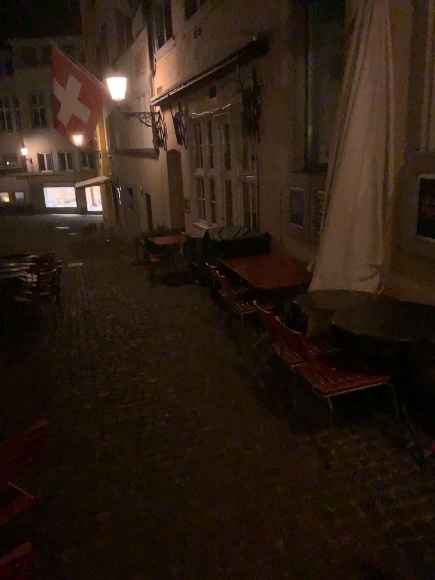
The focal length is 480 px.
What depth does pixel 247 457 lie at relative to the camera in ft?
9.13

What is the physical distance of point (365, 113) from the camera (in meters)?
3.55

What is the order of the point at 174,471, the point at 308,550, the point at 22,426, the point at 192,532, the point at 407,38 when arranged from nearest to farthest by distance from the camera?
the point at 308,550 → the point at 192,532 → the point at 174,471 → the point at 407,38 → the point at 22,426

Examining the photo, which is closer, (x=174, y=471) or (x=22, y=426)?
(x=174, y=471)

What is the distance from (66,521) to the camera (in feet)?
7.75

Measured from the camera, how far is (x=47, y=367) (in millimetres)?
4570

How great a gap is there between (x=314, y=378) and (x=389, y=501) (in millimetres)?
721

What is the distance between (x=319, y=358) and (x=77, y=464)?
1631 millimetres

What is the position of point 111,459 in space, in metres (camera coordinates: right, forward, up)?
(-0.64, 2.92, -1.07)

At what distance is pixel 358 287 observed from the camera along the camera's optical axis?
3793 millimetres

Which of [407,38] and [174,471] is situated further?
[407,38]

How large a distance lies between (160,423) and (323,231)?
184 cm

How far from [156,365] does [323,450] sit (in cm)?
210

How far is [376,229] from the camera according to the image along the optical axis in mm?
3676

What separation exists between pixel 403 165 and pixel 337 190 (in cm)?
50

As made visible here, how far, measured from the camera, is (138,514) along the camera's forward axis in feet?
7.79

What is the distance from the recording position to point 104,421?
3441 mm

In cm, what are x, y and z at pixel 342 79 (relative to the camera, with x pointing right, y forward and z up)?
(95, 363, 154)

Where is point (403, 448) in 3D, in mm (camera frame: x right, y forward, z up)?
(1056, 2729, -933)

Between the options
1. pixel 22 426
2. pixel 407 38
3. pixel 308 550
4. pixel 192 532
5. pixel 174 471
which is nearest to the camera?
pixel 308 550

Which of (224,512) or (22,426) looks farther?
(22,426)

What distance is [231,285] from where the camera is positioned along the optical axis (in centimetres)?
462

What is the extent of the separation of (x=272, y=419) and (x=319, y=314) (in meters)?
0.77
